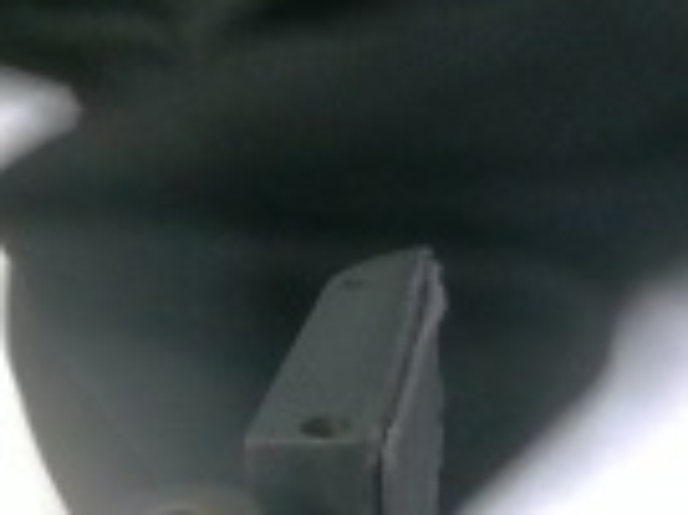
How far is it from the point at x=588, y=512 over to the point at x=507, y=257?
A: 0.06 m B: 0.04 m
B

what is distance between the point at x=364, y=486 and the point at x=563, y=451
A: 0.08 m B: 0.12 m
A

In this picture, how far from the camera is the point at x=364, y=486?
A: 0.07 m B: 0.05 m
A

